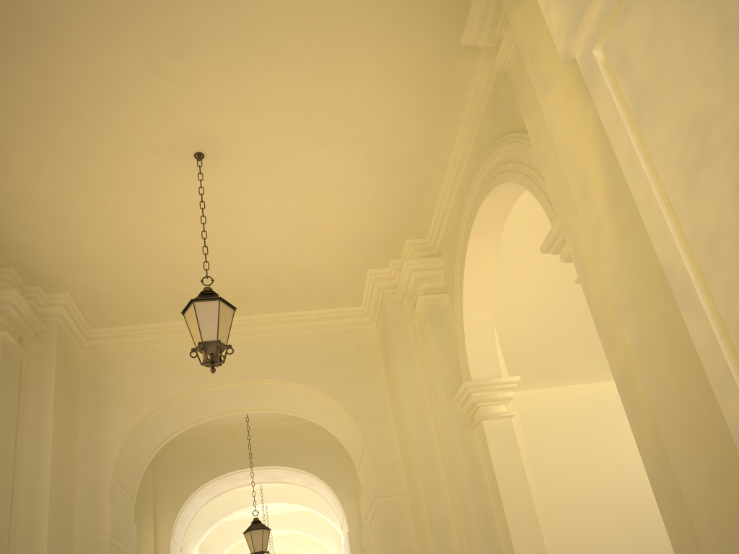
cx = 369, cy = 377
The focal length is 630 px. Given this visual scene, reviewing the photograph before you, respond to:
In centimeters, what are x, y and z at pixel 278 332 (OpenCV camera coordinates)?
(-141, -71, 981)

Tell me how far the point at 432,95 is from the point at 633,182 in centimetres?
474

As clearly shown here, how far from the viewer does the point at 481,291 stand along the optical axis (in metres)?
7.40

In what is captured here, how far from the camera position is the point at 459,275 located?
24.7 ft

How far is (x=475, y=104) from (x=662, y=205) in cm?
492

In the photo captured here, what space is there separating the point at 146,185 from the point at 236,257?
1.67 meters

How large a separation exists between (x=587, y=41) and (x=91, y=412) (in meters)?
8.36

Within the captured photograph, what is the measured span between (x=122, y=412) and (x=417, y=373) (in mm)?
4260

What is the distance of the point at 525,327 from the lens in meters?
11.9

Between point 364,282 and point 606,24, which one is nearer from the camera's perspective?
point 606,24

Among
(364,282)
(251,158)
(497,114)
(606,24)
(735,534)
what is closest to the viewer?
(606,24)

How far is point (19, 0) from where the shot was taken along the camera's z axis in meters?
4.92

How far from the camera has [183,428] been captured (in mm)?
10402

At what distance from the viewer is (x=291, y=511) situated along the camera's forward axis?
2197 centimetres

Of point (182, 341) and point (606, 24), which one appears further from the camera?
point (182, 341)

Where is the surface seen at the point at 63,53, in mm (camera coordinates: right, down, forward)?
(-2607, -2758, 5378)

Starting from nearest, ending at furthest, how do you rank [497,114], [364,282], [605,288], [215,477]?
[605,288] → [497,114] → [364,282] → [215,477]

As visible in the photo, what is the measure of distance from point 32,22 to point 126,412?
526cm

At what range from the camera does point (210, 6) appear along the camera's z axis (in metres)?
5.21

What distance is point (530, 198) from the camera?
8349 millimetres

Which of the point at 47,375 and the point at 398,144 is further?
the point at 47,375

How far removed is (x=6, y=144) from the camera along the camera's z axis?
6128 millimetres

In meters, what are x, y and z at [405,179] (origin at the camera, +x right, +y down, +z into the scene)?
(0.43, -2.35, 7.49)
